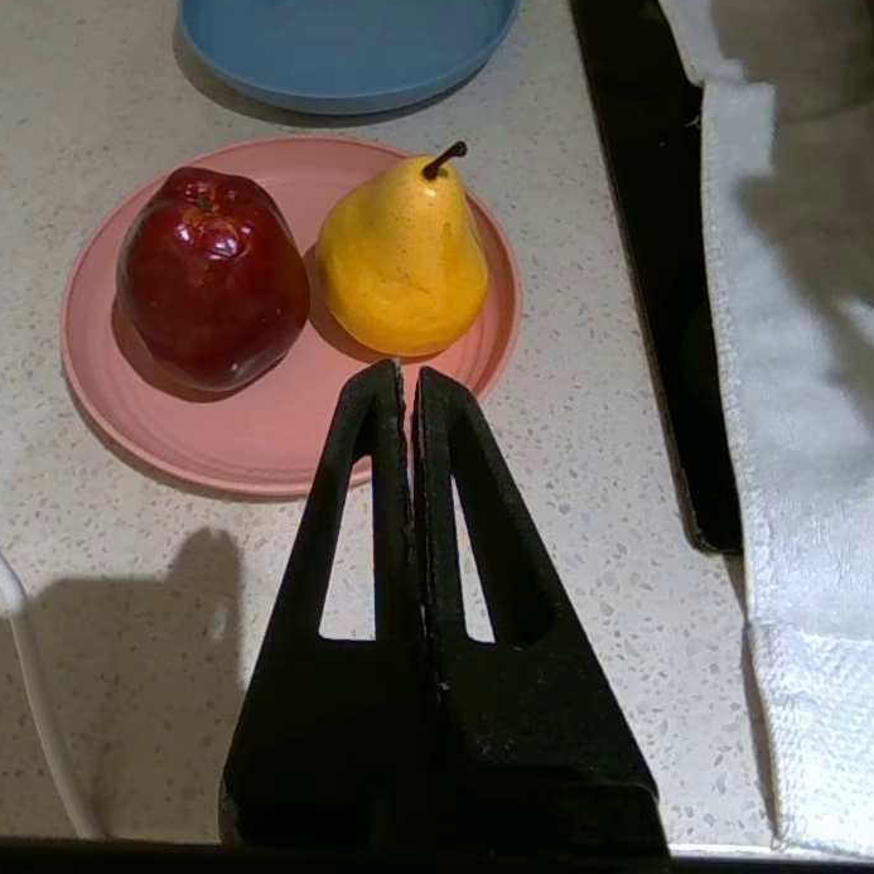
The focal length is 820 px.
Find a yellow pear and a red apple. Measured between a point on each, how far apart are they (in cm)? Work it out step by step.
Yellow pear: at (396, 251), depth ≈ 29.8 cm
Red apple: at (211, 266), depth ≈ 28.2 cm
Offset in the image plane ≈ 6.6 cm
Depth offset = 29.8 − 28.2 = 1.6 cm
Total distance = √(offset in the image plane² + depth offset²) = √(6.6² + 1.6²) = 6.8 cm
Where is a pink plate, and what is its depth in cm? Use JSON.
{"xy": [233, 443], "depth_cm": 32.9}
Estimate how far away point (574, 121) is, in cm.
43.8
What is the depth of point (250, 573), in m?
0.306
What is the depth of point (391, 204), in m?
0.291
